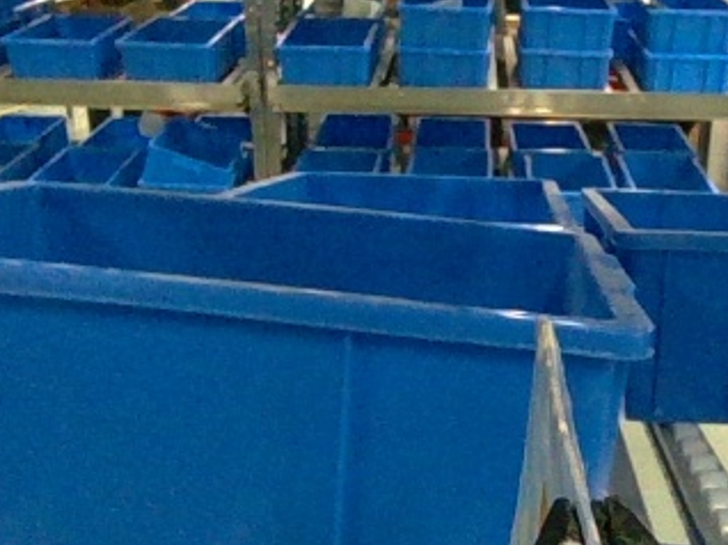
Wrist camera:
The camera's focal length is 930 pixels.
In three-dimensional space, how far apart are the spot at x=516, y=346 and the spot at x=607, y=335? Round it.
~4 cm
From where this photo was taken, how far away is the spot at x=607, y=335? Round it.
It's 41 cm away.
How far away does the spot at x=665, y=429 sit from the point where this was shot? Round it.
Around 77 cm.
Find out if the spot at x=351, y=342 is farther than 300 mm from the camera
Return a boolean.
True
